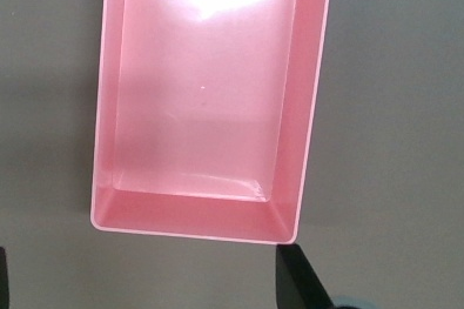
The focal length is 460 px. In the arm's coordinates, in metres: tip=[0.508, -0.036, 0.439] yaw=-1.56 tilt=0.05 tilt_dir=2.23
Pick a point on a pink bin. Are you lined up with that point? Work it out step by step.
Pink bin: at (212, 39)
Going straight down, the gripper lands at: (173, 84)
Error right in the image ≈ 0.052 m
Error up in the image ≈ 0.058 m
Image right, in the arm's axes = (cos(yaw), sin(yaw)) = (cos(-1.56), sin(-1.56)) = (0.011, -1.000)
Image up, in the arm's axes = (-sin(yaw), cos(yaw)) = (1.000, 0.011)
Move = error right · image right + error up · image up = 0.052 · (0.011, -1.000) + 0.058 · (1.000, 0.011) = (0.059, -0.051) m
New position = tip + move = (0.508, -0.036) + (0.059, -0.051) = (0.567, -0.087) m
Length of the move = √(0.059² + (-0.051)²) = 0.078 m
Lined up (within 0.02 m)? 0.078 ≥ 0.02, so no
